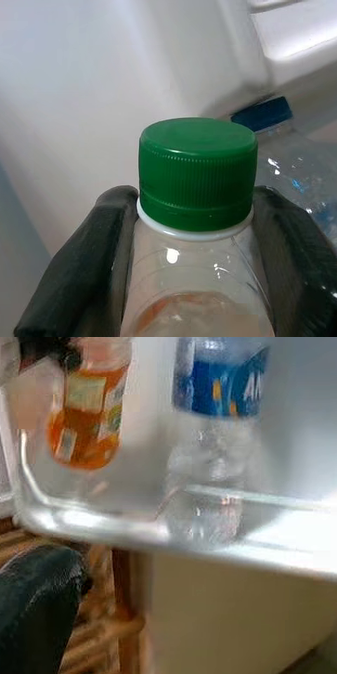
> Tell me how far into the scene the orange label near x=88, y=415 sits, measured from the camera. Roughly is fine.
0.31 metres
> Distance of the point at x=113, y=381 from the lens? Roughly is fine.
0.30 metres
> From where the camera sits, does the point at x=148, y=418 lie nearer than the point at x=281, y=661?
Yep
